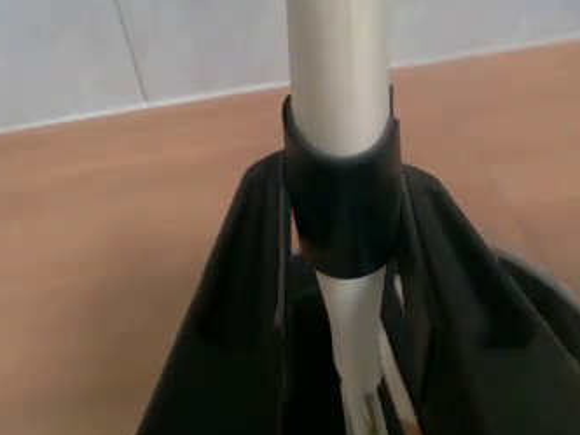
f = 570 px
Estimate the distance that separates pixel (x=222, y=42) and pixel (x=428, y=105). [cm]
about 23.6 centimetres
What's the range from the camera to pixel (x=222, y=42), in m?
about 0.620 metres
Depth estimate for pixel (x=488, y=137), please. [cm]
about 57.6 centimetres
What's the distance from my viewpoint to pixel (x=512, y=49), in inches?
about 27.7 inches
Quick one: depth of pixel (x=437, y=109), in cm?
about 61.0 centimetres
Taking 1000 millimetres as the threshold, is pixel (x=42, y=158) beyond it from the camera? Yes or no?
no
